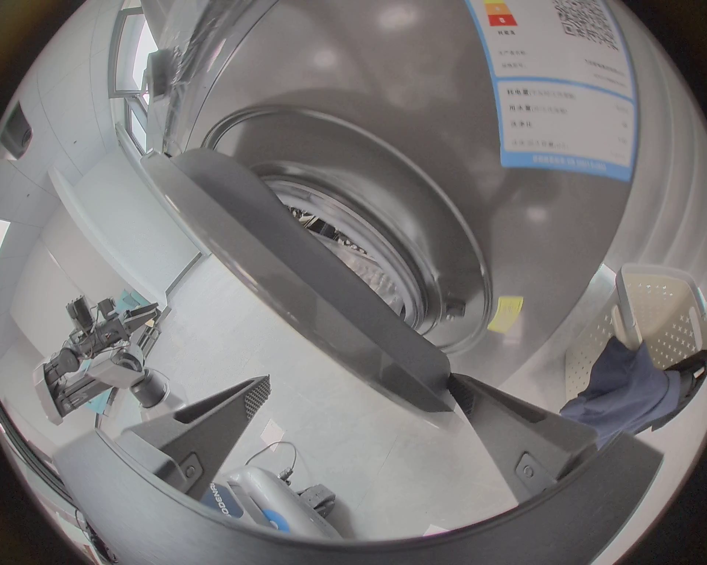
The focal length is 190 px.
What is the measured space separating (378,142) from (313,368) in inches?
31.16

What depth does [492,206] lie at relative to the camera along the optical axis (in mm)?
82

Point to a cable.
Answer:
[295, 455]

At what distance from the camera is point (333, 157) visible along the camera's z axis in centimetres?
11.0

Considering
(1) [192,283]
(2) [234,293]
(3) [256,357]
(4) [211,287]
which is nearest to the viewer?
(3) [256,357]

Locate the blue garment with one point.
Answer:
(626, 393)

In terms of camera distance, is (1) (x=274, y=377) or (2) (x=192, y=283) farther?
(2) (x=192, y=283)

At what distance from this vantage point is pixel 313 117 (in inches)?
3.49

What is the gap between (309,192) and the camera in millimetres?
150

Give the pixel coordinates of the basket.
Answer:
[662,309]

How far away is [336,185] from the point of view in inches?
5.23

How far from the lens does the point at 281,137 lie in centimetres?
11.1

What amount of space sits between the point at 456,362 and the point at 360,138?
0.307 m

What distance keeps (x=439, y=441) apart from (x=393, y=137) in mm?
647

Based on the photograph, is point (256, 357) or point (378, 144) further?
point (256, 357)

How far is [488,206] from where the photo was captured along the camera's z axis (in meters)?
0.083

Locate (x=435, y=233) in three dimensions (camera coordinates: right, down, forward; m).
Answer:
(0.055, -0.033, 0.121)

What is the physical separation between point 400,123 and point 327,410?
745 millimetres

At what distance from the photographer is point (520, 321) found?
130mm

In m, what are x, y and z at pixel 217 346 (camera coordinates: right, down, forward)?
(-0.924, 0.438, 1.090)
